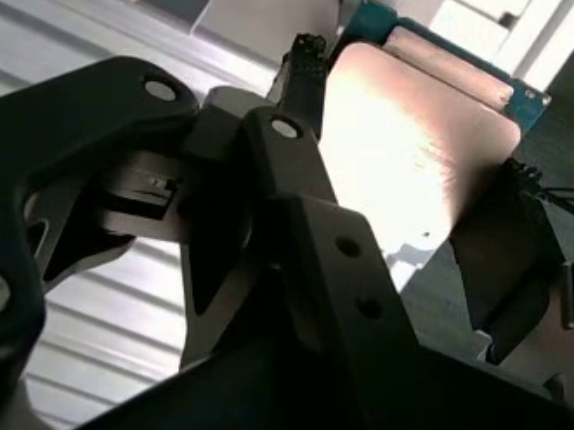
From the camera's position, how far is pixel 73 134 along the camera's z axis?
0.09 metres

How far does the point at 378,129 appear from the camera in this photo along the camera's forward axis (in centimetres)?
14.0

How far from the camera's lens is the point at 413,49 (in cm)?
13.2

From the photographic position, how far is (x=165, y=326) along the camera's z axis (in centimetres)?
50.7

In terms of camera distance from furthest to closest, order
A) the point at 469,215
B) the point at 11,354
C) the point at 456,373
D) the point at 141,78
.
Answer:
the point at 469,215, the point at 141,78, the point at 456,373, the point at 11,354

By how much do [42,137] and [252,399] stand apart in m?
0.04

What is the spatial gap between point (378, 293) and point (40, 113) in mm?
48

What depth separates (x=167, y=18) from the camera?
0.33 m

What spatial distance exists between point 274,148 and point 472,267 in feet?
0.20

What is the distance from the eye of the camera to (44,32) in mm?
386

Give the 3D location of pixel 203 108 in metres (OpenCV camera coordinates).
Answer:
(-0.013, -0.017, 0.114)

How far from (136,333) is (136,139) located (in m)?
0.44

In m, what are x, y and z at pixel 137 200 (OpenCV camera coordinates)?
(-0.022, -0.002, 0.106)

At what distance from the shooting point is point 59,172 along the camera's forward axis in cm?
8.5

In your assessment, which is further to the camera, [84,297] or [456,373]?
[84,297]

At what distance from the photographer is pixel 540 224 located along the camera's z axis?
0.427 ft

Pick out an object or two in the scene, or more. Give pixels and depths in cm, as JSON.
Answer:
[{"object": "cpu", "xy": [411, 141], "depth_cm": 14.1}]

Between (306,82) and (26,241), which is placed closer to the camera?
(26,241)
